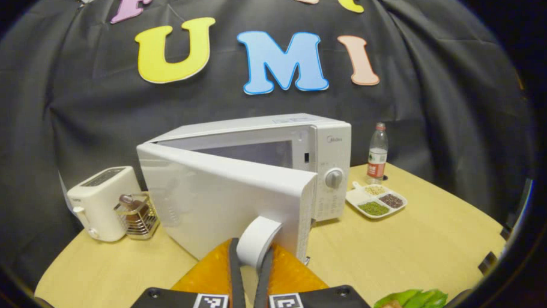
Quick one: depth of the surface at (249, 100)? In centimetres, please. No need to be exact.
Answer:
around 71 centimetres
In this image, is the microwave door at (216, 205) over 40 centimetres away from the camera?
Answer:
no
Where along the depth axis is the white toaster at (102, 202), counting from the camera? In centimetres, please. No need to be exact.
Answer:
around 31 centimetres
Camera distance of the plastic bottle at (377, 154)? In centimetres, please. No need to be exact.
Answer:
around 58 centimetres
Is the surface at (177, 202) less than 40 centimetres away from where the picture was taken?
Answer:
yes
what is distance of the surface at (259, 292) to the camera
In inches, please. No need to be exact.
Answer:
around 3 inches
